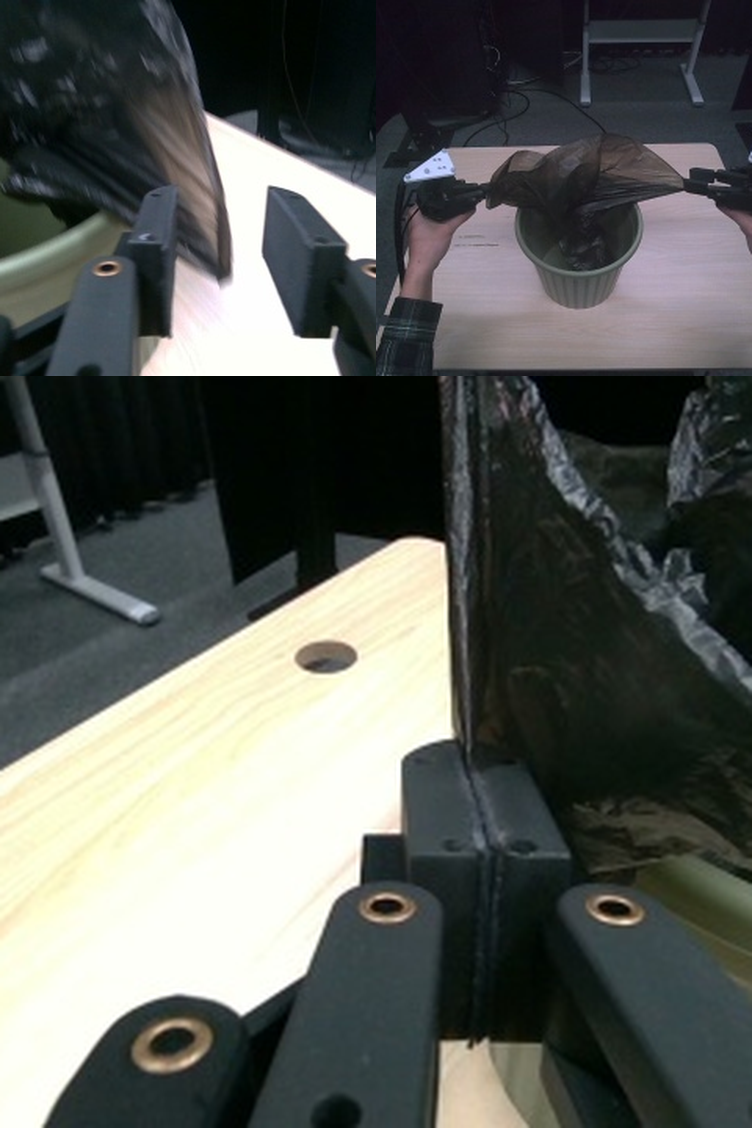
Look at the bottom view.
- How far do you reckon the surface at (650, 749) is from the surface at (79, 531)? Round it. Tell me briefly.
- The distance is about 270 cm.
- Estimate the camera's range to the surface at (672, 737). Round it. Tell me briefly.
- Close to 9 cm.
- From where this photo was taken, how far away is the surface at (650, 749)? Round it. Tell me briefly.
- About 9 cm.
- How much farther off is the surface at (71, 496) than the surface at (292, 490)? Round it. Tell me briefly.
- 66 cm farther.
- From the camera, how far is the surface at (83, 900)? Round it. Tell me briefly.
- 37 cm.
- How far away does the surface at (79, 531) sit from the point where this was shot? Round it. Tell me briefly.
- The surface at (79, 531) sits about 244 cm away.
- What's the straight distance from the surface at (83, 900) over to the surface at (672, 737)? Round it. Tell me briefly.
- Somewhere around 35 cm.
